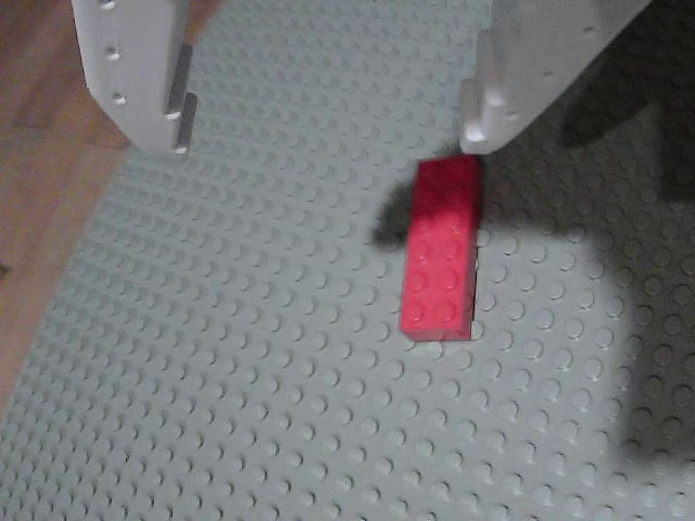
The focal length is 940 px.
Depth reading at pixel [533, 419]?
Approximately 34.0 centimeters.

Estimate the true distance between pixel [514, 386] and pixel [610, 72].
Approximately 13.4 centimeters.

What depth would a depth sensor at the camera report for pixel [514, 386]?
Approximately 34.9 centimeters.

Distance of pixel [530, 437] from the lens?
Approximately 33.8 centimeters.

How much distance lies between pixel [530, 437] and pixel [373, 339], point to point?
Approximately 8.3 centimeters.

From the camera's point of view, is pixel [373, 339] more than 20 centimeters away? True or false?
True.

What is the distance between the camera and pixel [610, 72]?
Approximately 38.0 centimeters.

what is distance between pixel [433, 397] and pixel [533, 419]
Approximately 4.2 centimeters.

